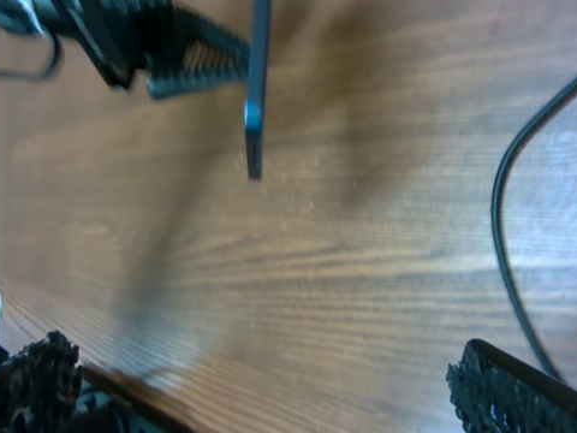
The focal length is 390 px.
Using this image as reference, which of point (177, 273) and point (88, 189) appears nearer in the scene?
point (177, 273)

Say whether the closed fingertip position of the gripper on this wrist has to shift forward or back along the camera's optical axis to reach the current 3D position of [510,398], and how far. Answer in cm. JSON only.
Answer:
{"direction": "back", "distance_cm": 1.7}

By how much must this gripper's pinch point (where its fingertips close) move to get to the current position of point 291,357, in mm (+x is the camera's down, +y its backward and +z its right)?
(85, -235, 6)

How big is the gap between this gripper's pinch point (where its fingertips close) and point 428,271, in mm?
198

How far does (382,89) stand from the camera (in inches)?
11.69

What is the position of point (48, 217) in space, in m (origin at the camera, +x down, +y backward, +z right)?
(0.001, -0.673, -0.426)

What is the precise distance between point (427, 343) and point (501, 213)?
97mm

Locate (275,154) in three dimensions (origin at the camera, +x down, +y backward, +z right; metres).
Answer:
(-0.057, -0.358, -0.012)

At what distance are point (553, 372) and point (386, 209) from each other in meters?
0.14

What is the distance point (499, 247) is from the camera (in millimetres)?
240

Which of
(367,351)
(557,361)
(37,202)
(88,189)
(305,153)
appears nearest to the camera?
(557,361)

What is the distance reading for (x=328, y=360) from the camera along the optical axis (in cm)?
30.9

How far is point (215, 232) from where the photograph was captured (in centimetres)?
40.0

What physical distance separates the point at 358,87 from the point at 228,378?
0.29m

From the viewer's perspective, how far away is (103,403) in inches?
16.79

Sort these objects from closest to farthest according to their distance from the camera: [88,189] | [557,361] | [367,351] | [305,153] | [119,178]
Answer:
[557,361], [367,351], [305,153], [119,178], [88,189]

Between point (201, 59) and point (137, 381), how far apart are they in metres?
0.39

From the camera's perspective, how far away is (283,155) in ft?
1.15

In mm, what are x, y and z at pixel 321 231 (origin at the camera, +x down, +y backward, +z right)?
(12, -321, 27)

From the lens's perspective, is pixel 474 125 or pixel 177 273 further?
pixel 177 273

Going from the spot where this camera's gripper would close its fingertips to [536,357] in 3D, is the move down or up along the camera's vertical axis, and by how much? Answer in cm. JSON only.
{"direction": "down", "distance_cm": 4.6}

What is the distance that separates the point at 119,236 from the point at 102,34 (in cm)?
36.2

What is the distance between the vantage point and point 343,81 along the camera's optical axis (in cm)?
31.9

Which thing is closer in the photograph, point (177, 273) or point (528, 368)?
point (528, 368)

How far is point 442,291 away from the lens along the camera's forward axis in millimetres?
261

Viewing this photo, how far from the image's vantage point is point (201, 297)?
0.41 metres

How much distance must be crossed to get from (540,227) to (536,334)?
0.06 meters
